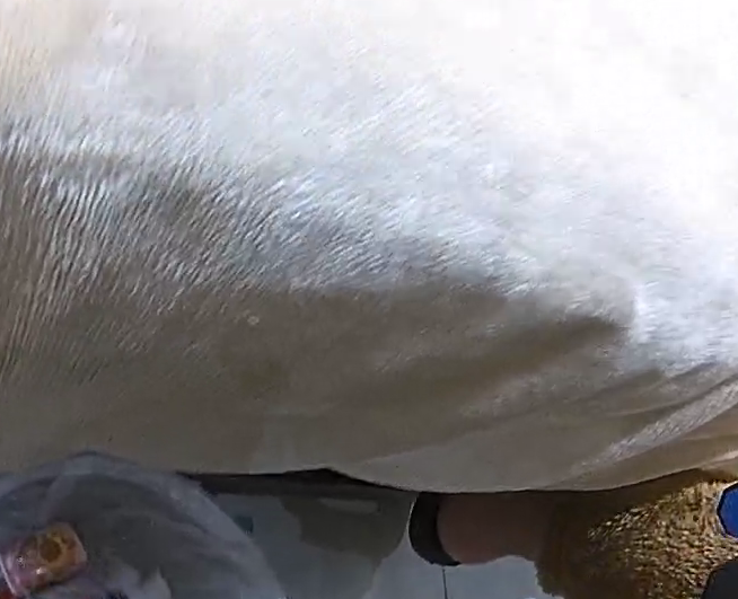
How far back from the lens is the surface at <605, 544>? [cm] 41.8 centimetres
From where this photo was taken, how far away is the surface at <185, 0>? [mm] 115 millimetres
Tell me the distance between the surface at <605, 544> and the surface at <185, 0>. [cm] 41.3 centimetres
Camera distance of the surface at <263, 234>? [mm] 133 millimetres
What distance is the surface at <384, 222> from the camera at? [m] 0.145 metres
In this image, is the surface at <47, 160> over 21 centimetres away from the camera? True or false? false
